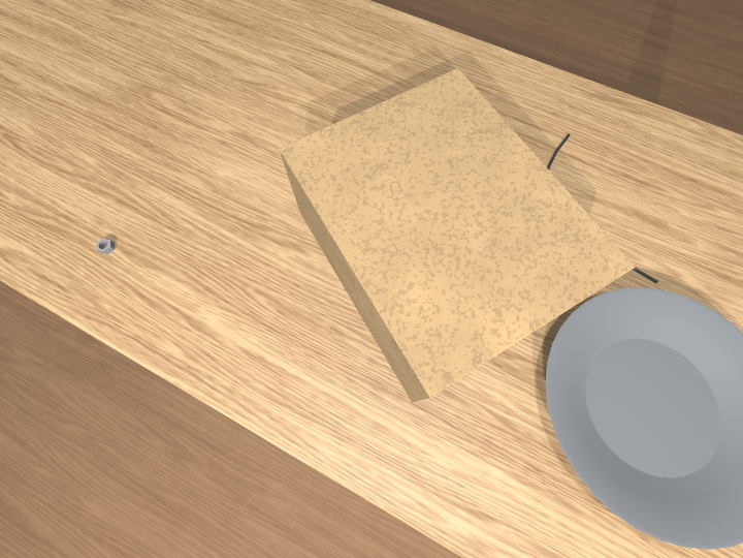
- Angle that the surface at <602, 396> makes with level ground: 0 deg
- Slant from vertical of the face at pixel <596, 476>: 62 deg
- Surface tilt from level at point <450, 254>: 0 deg
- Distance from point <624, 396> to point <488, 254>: 0.187m
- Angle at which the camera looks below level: 70 deg
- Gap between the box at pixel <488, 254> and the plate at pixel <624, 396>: 0.006m
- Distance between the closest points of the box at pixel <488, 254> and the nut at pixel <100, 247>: 0.183m
